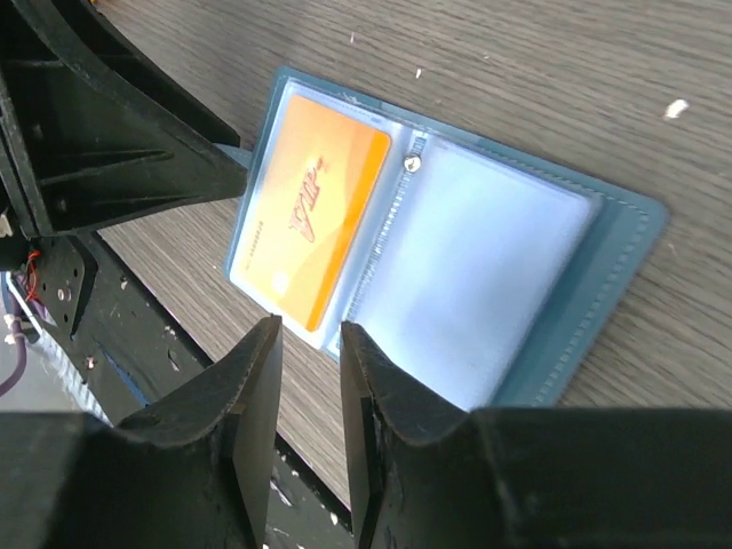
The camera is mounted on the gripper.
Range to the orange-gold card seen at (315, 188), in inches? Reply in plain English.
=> Along the camera's viewing axis, the orange-gold card seen at (315, 188) is 7.8in out.
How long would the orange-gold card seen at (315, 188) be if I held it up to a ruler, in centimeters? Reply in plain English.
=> The longest side of the orange-gold card seen at (315, 188) is approximately 8.4cm.
